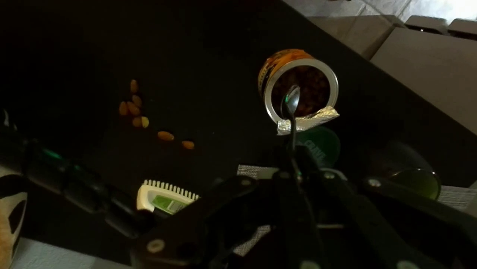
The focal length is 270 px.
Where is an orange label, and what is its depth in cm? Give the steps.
Pixel: (287, 55)
Opposite edges: (258, 80), (302, 50)
Size in pixels = √((302 − 258)² + (80 − 50)²) = 53 px
Actual size ≈ 6.3 cm
Depth = focal length × actual size ÷ size in pixels = 270 × 6.3 ÷ 53 = 32.1 cm
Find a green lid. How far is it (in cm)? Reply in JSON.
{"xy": [320, 139], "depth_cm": 40.2}
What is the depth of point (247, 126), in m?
0.39
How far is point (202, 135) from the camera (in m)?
0.39
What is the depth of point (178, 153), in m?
0.40
